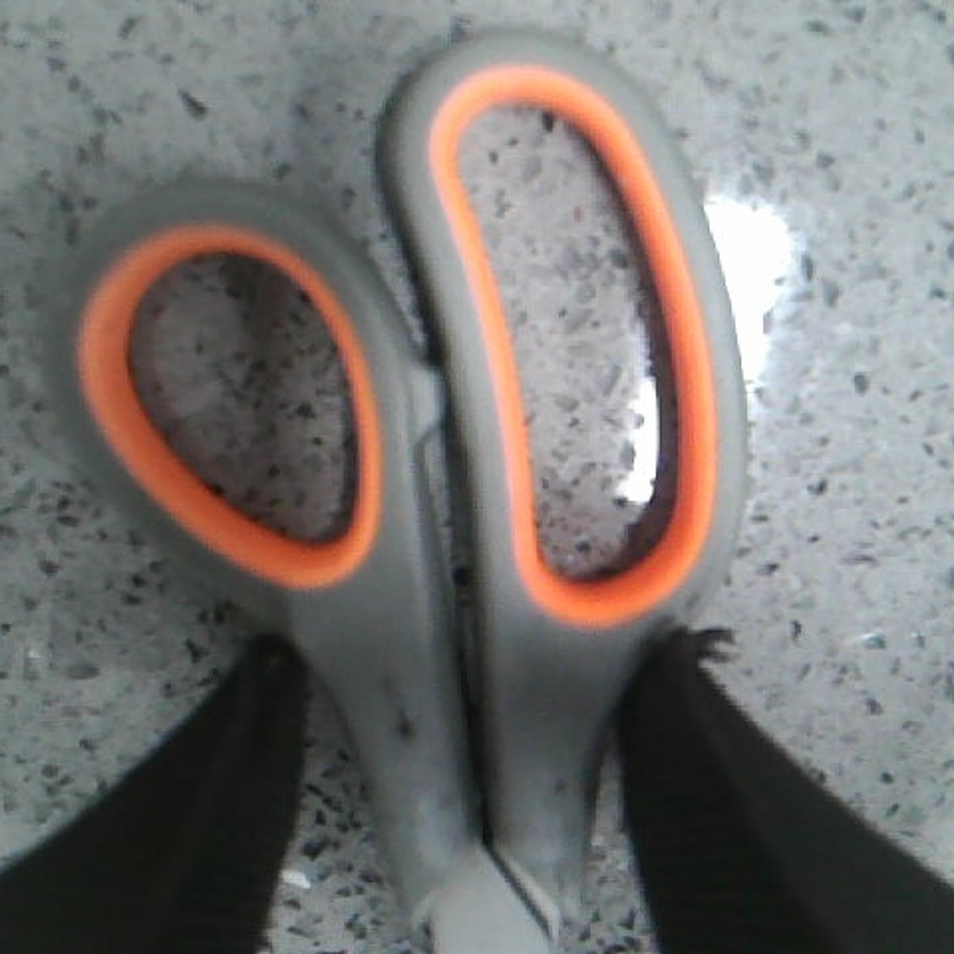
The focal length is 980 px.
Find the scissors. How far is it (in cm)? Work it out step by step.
Pixel: (360, 601)
Endpoints: (267, 627), (726, 302)
Size in pixels = √((726 - 267)² + (627 - 302)²) = 562 px
Real size ≈ 6.4 cm
Distance = focal length · real size / size in pixels = 980 · 6.4 / 562 = 11.2 cm
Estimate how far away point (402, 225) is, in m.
0.113
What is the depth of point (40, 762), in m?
0.127
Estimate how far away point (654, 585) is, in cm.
11.4
